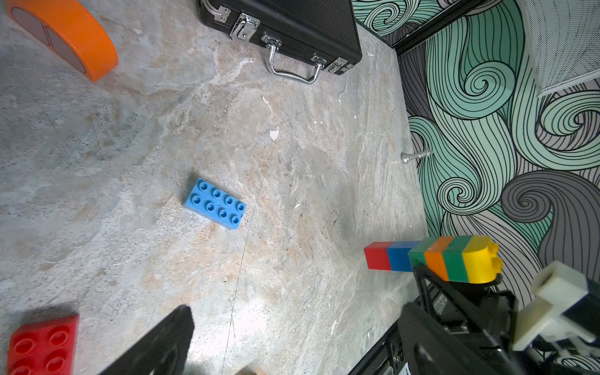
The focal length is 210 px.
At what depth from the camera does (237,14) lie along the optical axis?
265 millimetres

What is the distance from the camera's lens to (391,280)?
499 mm

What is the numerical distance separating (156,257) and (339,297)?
0.298 meters

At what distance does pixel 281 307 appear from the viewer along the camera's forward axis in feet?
0.985

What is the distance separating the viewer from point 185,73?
258 millimetres

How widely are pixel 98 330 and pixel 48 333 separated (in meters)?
0.035

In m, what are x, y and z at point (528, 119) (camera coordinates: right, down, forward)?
(0.609, -0.177, 0.551)

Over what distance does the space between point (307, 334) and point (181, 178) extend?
0.277 meters

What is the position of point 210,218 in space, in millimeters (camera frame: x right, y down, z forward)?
(-99, 29, 244)

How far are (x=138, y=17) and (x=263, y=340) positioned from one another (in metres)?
0.390

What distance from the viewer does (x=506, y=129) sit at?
58.2cm

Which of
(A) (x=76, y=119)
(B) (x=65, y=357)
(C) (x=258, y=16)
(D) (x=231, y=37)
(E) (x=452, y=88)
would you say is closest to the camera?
(B) (x=65, y=357)

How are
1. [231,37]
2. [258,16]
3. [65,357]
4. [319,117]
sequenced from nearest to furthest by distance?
[65,357]
[258,16]
[231,37]
[319,117]

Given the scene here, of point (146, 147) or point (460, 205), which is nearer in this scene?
point (146, 147)

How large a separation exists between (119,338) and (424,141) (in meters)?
0.859

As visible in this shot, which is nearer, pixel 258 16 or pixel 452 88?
pixel 258 16

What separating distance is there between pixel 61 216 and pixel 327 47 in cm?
40.3

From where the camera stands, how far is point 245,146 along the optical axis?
298 mm

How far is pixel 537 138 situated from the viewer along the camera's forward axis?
542mm

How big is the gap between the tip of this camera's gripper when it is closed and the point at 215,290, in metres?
0.188

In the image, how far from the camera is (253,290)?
0.277 meters

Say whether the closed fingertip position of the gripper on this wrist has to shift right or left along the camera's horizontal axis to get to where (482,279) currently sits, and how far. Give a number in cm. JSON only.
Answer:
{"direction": "right", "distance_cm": 20.3}

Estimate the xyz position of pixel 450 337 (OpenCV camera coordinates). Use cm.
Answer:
(5.3, 4.7, 7.2)

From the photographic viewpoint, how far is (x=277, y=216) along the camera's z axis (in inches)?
12.44

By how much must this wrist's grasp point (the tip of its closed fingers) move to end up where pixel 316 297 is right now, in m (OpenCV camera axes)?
(0.033, 0.112, 0.249)

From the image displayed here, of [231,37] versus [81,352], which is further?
[231,37]

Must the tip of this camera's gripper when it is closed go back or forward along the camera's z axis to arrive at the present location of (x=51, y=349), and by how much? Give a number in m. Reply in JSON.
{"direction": "forward", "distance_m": 0.056}
